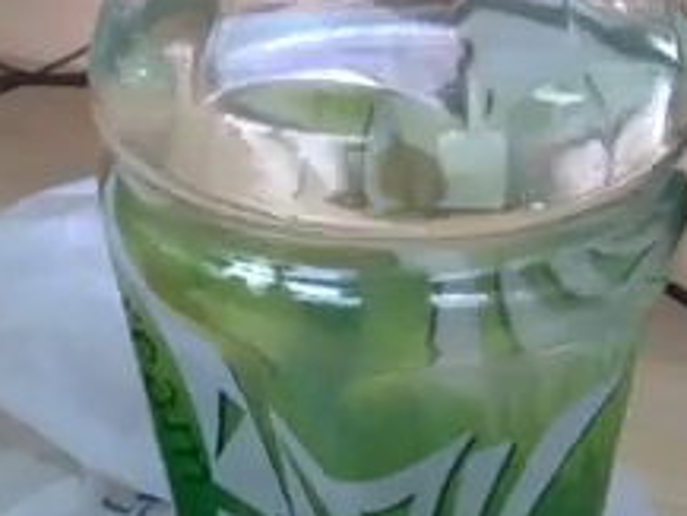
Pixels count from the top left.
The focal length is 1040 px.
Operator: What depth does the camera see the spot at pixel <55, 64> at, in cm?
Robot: I'd say 53.0 cm.
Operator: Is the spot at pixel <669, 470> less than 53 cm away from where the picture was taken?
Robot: Yes
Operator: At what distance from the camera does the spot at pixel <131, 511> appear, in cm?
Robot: Depth: 24.9 cm.
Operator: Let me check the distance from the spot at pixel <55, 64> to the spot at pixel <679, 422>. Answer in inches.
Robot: Just about 14.5 in.
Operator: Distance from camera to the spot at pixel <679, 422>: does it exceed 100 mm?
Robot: Yes
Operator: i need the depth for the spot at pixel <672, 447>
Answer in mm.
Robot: 294 mm or so.
